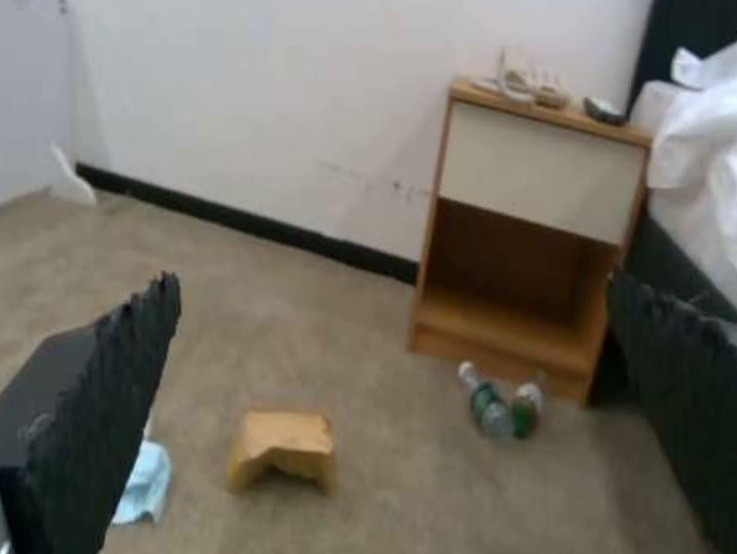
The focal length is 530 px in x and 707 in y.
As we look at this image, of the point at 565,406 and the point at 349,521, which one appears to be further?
the point at 565,406

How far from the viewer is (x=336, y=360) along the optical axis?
3.540 feet

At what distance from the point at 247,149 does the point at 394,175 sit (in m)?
0.41

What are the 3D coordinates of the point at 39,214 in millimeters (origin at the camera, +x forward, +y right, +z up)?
(1355, -864, 123)

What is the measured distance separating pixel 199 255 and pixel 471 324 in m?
0.69

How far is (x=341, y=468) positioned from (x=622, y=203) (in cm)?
64.4

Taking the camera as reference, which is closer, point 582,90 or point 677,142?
point 677,142

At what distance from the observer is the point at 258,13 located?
137.4 centimetres

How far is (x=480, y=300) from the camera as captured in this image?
125.6 centimetres

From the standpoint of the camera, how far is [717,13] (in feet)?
3.66

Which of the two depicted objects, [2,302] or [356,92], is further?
[356,92]

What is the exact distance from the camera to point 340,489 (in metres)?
0.80

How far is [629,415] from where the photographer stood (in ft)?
3.64

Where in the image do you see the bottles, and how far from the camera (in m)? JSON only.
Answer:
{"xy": [502, 407], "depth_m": 0.956}

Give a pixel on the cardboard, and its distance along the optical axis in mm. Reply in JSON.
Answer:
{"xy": [281, 447], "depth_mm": 733}

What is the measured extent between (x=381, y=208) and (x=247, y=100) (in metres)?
0.42

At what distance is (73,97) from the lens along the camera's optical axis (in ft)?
4.98

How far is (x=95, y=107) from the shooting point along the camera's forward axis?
1515 millimetres

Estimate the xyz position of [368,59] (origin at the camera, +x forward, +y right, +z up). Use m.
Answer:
(1.345, 0.001, 0.413)
